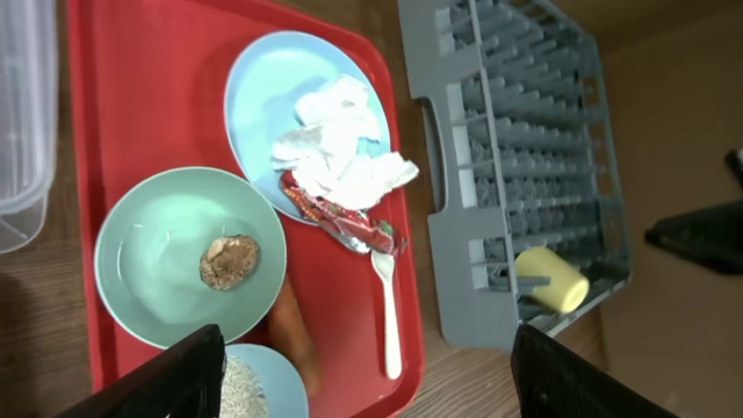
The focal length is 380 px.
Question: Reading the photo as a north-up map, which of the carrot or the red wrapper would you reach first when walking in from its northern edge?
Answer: the red wrapper

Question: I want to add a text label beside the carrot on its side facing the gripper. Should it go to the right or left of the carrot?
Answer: right

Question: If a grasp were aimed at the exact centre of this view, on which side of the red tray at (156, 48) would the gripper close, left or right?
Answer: right

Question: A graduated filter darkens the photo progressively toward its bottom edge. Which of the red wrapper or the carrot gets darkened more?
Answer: the carrot

